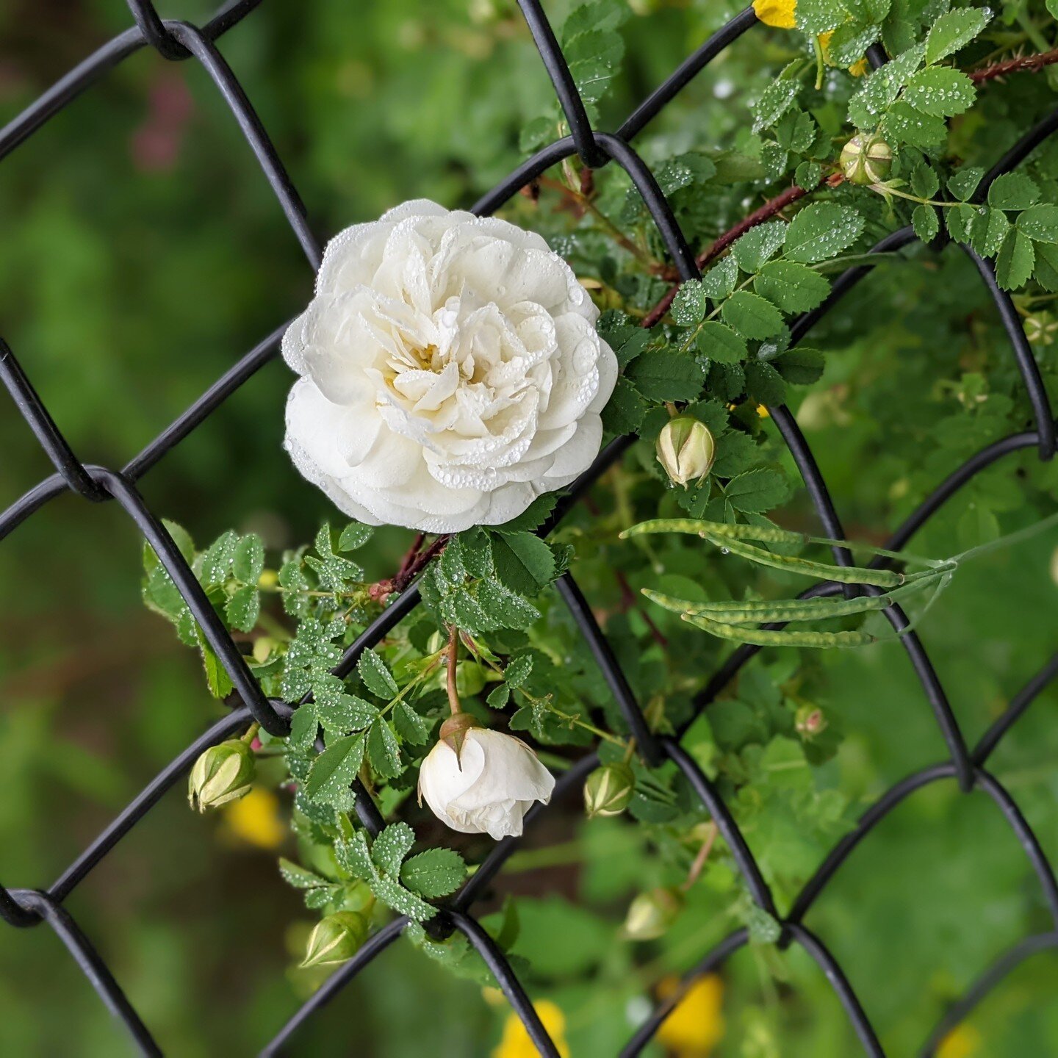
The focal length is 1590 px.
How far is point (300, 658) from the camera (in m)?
0.284
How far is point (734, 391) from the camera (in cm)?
27.7
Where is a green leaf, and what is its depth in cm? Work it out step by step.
Location: (666, 375)
Edge pixels: (629, 369), (704, 380)
Apparent span = sqrt((704 - 629)^2 + (380 - 369)^2) = 76 px
Real span: about 1.3 cm
Depth = focal length * real span / apparent span = 1590 * 1.3 / 76 = 27.2 cm
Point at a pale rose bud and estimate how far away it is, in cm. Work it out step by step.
Location: (481, 780)
Edge pixels: (425, 759), (546, 803)
Apparent span = sqrt((546 - 425)^2 + (803 - 759)^2) = 129 px
Real span: about 2.2 cm
Depth = focal length * real span / apparent span = 1590 * 2.2 / 129 = 27.1 cm
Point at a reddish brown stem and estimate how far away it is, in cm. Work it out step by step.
Location: (735, 234)
Edge pixels: (642, 321), (839, 173)
Apparent span = sqrt((839 - 642)^2 + (321 - 173)^2) = 246 px
Real span: about 4.5 cm
Depth = focal length * real span / apparent span = 1590 * 4.5 / 246 = 29.1 cm
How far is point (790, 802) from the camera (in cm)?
37.8
